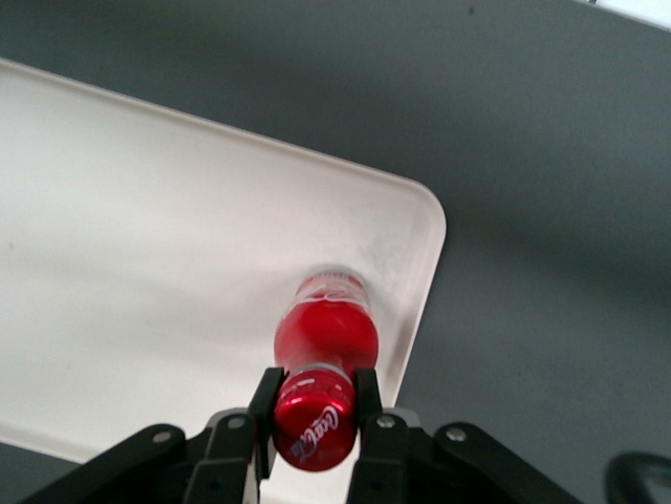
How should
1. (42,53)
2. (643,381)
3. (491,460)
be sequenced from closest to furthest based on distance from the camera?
1. (491,460)
2. (42,53)
3. (643,381)

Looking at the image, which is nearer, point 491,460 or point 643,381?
point 491,460

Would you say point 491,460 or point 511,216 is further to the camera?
point 511,216

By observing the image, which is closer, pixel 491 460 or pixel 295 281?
pixel 491 460

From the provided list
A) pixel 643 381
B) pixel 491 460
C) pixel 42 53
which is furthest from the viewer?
pixel 643 381

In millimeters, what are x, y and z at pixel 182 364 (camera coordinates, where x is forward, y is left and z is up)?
(305, 119, -85)

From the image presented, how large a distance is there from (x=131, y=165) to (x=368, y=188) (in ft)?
0.584

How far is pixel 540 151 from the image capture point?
31.1cm

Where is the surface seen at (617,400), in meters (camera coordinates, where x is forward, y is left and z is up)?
(0.318, -0.220, -0.118)

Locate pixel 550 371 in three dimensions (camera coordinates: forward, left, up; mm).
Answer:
(316, -166, -93)

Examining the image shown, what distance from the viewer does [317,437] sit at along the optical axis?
0.119 m

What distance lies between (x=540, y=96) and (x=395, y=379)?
0.246m

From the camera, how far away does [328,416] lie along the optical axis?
0.118 metres

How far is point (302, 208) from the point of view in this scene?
0.305 metres

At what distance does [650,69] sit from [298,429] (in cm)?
37.6

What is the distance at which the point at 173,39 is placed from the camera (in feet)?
0.982

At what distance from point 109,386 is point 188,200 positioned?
0.504ft

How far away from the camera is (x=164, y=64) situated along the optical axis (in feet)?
0.983

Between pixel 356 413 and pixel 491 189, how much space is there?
9.40 inches

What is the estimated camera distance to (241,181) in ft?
0.994

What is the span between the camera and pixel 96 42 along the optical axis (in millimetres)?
297

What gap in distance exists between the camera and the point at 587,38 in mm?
311

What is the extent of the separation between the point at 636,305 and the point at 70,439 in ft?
1.479
